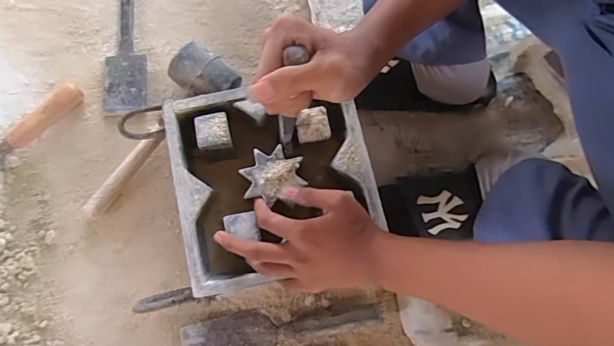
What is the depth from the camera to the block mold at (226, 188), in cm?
51.7
